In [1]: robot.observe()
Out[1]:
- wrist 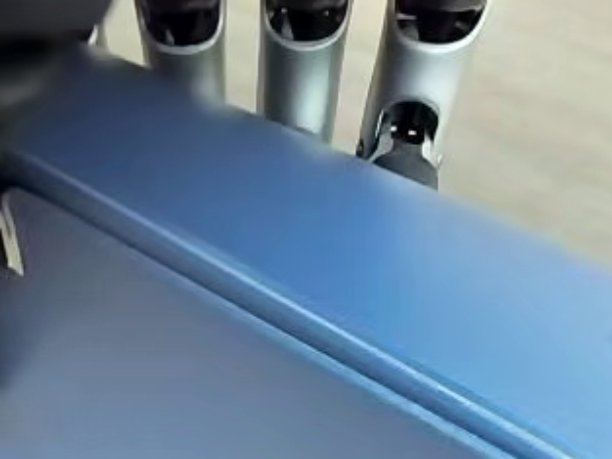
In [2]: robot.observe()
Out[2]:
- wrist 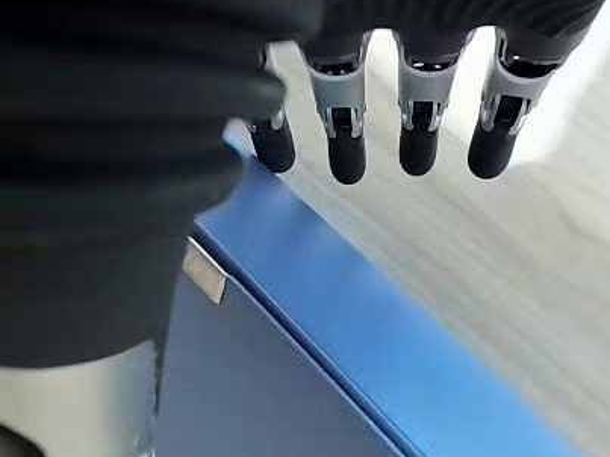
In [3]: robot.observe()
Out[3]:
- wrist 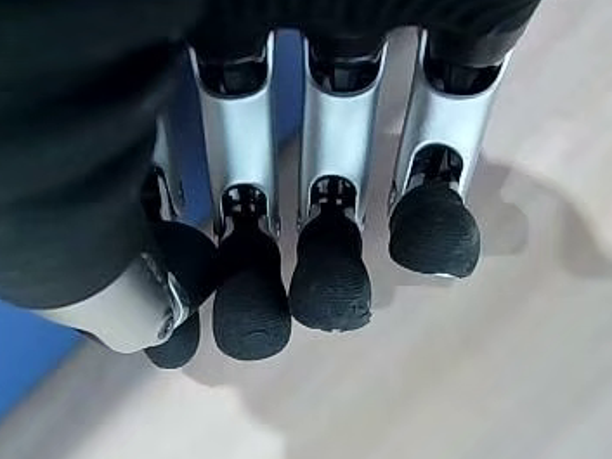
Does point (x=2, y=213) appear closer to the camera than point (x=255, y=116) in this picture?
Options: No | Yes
Yes
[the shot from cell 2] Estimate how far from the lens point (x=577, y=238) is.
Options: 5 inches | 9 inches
9 inches
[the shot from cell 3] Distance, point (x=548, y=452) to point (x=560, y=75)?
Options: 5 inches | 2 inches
5 inches
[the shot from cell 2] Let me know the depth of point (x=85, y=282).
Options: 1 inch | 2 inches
2 inches
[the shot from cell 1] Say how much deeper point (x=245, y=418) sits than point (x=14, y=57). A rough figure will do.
1 inch
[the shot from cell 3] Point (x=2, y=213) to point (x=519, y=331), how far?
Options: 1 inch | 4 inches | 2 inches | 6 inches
6 inches
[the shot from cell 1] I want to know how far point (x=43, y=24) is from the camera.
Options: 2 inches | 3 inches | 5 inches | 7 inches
2 inches
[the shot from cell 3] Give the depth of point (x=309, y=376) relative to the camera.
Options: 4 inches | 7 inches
7 inches
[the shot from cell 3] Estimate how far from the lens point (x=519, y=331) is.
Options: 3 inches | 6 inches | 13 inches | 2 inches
6 inches
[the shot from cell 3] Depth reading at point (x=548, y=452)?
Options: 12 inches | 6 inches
6 inches
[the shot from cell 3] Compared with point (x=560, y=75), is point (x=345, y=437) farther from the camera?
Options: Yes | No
No
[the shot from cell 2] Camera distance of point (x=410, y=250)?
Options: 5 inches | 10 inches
10 inches
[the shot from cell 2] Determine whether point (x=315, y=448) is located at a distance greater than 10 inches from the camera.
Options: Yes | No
No
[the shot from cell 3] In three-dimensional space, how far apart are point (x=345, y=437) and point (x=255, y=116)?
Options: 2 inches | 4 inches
4 inches
